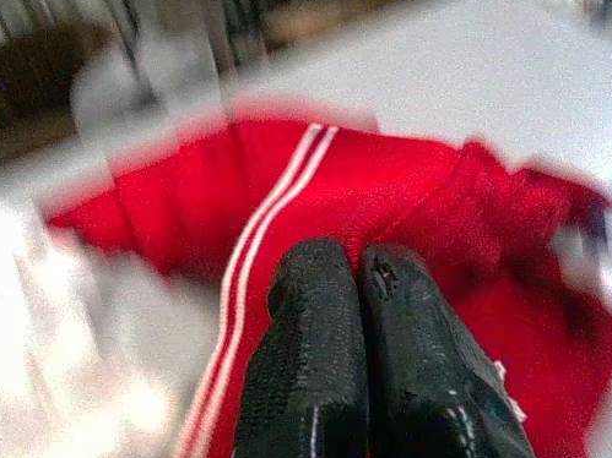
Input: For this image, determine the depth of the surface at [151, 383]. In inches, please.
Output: 8.9 in
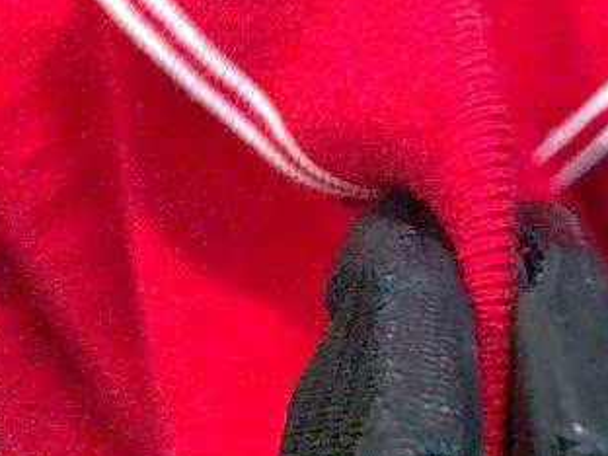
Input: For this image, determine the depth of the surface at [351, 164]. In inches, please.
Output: 3.7 in
